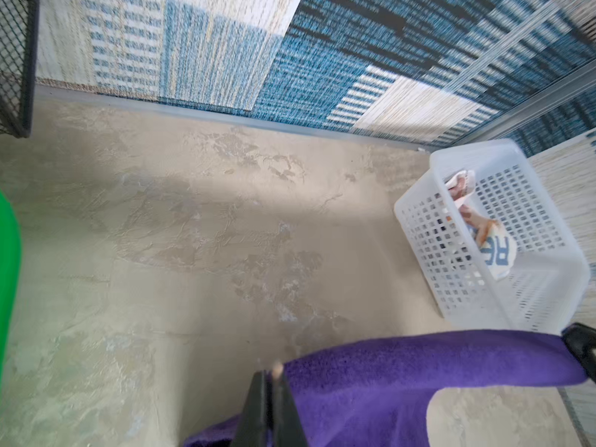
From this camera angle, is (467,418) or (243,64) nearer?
(243,64)

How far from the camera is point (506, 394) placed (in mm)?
450

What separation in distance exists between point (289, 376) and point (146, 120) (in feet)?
0.94

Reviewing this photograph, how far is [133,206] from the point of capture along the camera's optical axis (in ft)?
0.78

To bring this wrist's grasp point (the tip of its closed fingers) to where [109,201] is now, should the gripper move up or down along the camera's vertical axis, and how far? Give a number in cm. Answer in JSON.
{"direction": "up", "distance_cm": 6.8}

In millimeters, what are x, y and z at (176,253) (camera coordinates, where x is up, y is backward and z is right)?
(-29, -246, -126)

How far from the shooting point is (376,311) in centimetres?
36.2

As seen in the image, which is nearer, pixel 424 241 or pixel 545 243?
pixel 424 241

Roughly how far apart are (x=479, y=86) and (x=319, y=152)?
1.078 ft

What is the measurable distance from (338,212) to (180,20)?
29.0 cm

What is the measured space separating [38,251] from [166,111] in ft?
0.64

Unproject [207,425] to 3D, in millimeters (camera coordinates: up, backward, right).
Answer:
(-166, -217, -81)

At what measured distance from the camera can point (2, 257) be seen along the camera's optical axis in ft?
0.36

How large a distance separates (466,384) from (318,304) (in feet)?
0.51

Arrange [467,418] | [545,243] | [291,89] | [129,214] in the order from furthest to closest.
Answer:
1. [545,243]
2. [467,418]
3. [291,89]
4. [129,214]

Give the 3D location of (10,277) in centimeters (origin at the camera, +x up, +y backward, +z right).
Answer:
(-2.6, -11.2, -14.6)

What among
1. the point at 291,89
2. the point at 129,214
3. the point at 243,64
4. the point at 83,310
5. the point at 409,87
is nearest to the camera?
the point at 83,310

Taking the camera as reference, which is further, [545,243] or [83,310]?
[545,243]

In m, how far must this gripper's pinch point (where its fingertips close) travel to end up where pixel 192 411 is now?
0.18

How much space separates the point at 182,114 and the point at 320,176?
21.0 cm

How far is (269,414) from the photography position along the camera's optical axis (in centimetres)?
7.6

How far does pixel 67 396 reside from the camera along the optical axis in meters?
0.17

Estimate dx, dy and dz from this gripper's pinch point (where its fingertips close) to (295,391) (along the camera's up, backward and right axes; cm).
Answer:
(-4.7, -6.1, 0.9)

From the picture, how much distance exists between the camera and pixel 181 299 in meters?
0.24

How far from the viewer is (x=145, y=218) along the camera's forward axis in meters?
0.24

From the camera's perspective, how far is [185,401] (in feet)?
0.70

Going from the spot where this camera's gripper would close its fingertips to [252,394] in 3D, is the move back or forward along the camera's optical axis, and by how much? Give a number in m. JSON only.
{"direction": "back", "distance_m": 0.019}
